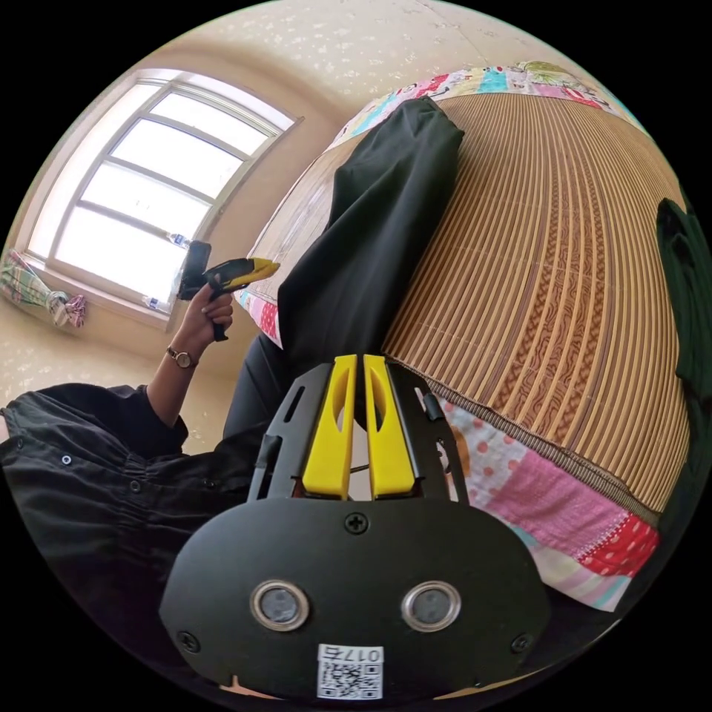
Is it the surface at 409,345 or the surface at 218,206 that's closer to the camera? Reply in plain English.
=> The surface at 409,345 is closer to the camera.
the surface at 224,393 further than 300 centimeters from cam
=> Nope
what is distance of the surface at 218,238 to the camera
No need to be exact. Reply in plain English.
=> Roughly 118 centimeters.
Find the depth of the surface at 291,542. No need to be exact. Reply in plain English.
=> 4 centimeters from the camera.
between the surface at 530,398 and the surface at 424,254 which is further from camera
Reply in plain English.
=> the surface at 424,254
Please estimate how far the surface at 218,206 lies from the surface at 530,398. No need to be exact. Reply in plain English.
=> Looks like 197 centimeters.
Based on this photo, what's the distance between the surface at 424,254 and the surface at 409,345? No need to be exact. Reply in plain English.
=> My estimate is 12 centimeters.
